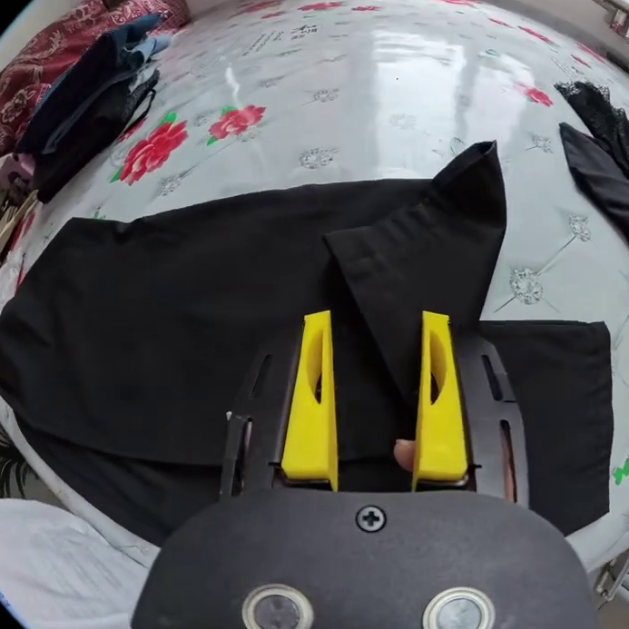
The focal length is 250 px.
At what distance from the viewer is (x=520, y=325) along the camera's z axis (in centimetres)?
15.5

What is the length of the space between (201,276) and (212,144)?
0.20 m

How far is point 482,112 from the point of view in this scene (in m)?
0.22

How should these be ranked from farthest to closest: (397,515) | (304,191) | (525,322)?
(304,191) → (525,322) → (397,515)

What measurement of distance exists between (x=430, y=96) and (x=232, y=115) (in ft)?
0.90

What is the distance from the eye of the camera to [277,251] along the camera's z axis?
208 millimetres

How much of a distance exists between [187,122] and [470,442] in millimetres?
504

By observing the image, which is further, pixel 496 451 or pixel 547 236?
pixel 547 236

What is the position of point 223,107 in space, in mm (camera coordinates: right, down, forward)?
(-155, -314, 310)

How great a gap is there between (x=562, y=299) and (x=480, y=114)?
256 mm

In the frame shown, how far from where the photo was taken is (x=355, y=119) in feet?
0.81

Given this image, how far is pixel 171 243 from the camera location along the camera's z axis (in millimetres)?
240

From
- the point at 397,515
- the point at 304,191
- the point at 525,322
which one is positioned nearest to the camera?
the point at 397,515

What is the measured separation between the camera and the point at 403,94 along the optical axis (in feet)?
0.81

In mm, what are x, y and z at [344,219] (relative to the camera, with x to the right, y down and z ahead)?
(23, -80, 204)

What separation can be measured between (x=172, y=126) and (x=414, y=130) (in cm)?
38.2

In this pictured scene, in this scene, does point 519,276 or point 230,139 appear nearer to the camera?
point 519,276

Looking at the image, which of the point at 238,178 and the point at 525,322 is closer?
the point at 525,322

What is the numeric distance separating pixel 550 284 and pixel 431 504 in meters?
0.23

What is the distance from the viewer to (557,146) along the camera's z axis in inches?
7.37

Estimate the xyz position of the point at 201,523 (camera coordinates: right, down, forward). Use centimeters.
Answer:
(-2.9, 4.7, 4.5)

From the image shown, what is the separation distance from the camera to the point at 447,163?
207mm

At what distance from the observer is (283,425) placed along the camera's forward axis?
0.07 meters
